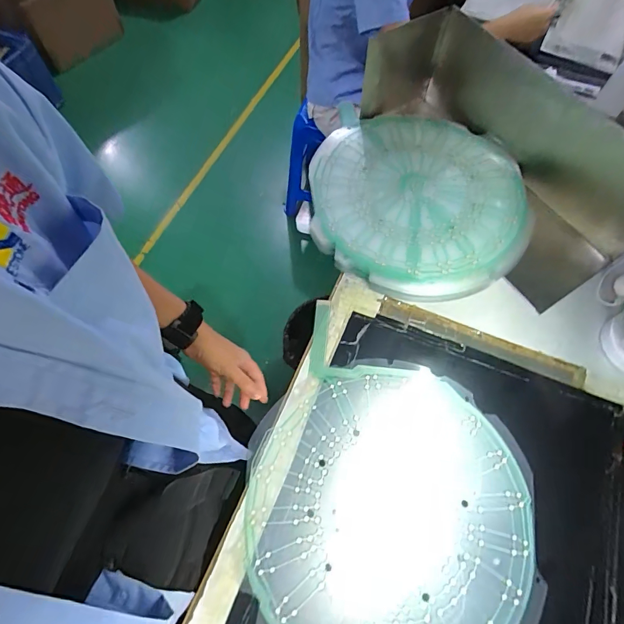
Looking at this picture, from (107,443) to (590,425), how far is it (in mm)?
577

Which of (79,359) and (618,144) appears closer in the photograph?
(79,359)

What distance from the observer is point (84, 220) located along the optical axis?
246 mm

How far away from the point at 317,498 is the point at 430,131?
0.632m

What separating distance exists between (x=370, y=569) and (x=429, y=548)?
0.074m

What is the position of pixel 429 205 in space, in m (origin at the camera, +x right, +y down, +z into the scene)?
(0.191, -0.175, 0.626)

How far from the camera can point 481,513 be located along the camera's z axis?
466mm

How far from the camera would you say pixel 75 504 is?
0.736 ft

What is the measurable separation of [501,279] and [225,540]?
1.740ft

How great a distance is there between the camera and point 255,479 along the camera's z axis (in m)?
0.481

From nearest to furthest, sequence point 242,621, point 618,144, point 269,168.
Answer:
point 242,621, point 618,144, point 269,168

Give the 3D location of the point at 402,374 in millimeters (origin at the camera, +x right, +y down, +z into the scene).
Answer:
(127, 88, 541)

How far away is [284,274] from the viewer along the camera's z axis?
1.724 metres

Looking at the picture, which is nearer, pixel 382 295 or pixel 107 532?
pixel 107 532

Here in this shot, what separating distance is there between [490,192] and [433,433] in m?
0.401

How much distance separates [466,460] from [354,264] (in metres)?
0.315

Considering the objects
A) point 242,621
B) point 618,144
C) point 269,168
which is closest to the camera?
point 242,621

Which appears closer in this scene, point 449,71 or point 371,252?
point 371,252

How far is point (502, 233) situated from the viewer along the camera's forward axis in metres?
0.605

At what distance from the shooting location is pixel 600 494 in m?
0.480

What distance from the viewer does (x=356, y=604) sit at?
42.8 cm

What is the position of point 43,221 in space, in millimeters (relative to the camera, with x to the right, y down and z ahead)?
(-157, -53, 224)

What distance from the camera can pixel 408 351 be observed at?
555 millimetres
